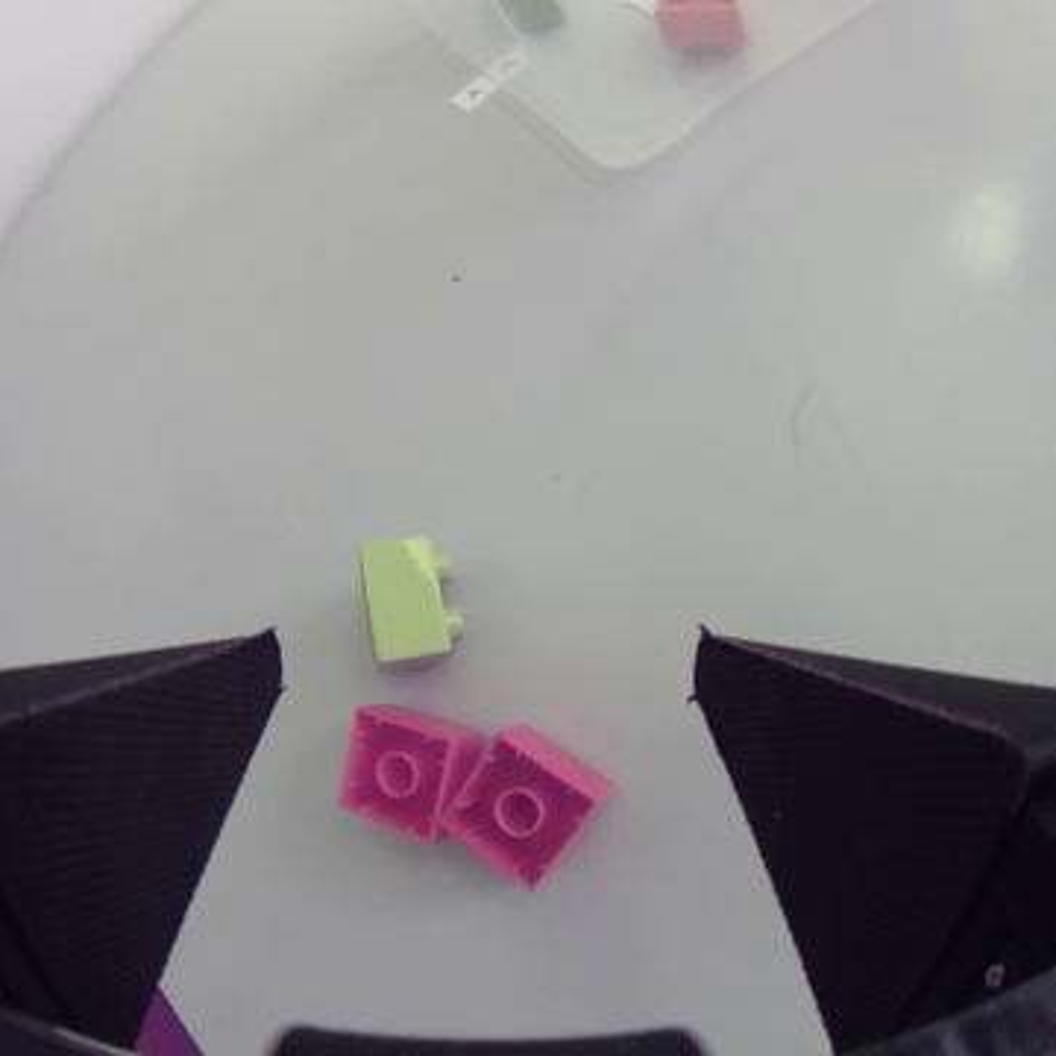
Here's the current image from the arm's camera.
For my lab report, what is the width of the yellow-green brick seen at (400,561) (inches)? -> 0.7 inches.
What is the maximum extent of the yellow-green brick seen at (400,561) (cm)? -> 3.0 centimeters.
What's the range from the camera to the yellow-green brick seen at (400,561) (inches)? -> 6.7 inches.
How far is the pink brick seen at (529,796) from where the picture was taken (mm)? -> 151 millimeters.
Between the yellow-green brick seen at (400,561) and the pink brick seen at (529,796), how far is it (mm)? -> 69 millimeters.
